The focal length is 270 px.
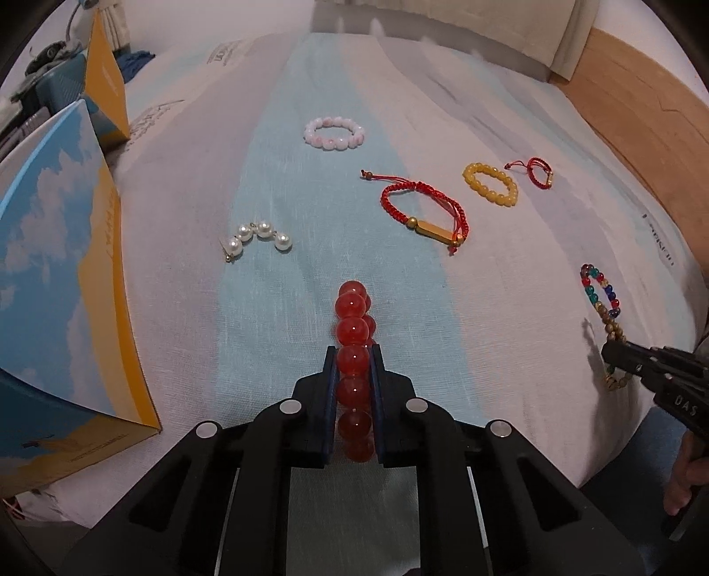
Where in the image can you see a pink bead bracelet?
(335, 142)

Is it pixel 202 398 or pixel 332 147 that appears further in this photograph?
pixel 332 147

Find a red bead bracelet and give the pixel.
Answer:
(352, 306)

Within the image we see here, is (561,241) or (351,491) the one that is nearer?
(351,491)

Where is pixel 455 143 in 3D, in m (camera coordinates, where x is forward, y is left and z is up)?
(0.288, -0.130, 0.186)

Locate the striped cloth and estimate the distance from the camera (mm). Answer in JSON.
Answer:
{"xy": [266, 310], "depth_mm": 149}

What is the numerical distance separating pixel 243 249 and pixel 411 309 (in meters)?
0.114

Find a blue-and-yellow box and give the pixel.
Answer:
(58, 266)

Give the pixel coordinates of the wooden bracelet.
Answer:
(614, 328)

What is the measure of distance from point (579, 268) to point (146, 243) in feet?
1.273

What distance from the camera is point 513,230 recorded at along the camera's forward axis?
21.1 centimetres

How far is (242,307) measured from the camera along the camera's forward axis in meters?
0.148

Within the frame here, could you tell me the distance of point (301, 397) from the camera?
0.280ft

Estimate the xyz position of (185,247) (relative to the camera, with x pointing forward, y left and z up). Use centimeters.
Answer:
(16.3, 11.6, 3.1)

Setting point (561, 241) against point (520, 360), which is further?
point (561, 241)

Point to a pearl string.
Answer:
(265, 229)

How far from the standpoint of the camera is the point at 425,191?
8.29 inches

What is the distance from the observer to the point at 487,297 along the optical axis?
0.560 feet

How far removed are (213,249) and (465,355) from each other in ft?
0.570

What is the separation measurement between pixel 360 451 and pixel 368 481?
3.0 cm

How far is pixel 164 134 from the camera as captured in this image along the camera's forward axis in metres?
0.255

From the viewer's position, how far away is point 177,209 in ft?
0.590

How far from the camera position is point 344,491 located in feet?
0.348
